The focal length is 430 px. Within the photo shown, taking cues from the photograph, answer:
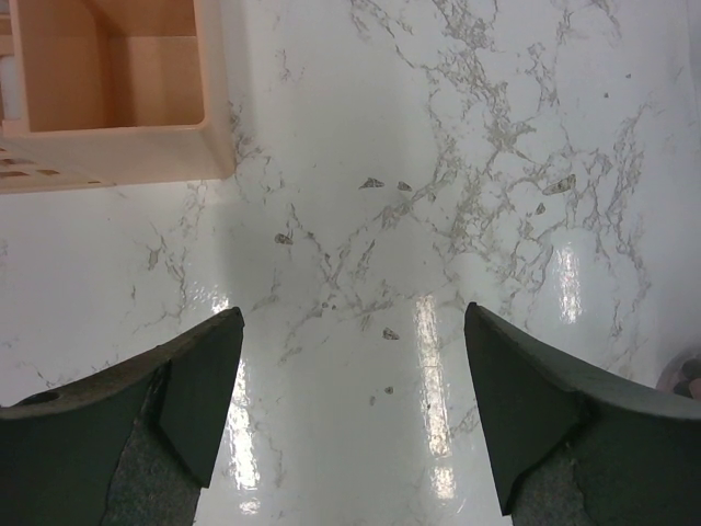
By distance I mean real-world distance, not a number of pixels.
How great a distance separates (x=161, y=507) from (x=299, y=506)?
18.7 cm

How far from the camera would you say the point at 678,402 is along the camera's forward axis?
71mm

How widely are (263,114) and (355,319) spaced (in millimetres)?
132

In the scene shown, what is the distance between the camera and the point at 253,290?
248 mm

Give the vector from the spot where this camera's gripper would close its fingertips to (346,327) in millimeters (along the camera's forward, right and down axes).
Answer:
(108, -4, 19)

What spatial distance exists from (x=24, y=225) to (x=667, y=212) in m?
0.399

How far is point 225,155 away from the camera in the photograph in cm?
21.3

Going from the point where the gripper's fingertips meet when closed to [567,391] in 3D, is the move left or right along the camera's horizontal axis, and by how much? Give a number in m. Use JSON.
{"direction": "right", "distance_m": 0.040}

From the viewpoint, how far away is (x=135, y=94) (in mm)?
236

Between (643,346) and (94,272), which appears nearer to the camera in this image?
(94,272)

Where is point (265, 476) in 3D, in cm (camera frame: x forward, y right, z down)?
(24.8, -5.3, 12.3)

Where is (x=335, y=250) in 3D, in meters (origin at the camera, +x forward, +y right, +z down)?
(0.256, -0.013, -0.008)

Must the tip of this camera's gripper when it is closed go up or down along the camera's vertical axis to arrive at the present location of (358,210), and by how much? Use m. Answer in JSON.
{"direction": "up", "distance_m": 0.051}

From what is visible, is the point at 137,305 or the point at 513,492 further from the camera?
the point at 137,305

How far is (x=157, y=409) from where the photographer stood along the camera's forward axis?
86 mm

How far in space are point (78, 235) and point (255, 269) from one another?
3.82 inches

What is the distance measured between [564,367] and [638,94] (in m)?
0.285

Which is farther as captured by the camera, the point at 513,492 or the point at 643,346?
the point at 643,346

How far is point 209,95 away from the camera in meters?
0.163

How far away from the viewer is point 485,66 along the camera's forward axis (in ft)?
0.896

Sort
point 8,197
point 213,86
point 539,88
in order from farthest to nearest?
point 539,88 > point 8,197 > point 213,86

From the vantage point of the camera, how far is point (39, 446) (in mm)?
55

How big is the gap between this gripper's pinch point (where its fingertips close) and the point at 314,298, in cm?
10.7

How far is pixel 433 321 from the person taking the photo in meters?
0.266

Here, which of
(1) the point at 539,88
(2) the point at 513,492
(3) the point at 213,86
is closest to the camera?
(2) the point at 513,492

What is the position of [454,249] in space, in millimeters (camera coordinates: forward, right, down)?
(268, 61, -9)

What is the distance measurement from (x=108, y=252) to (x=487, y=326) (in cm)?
20.9
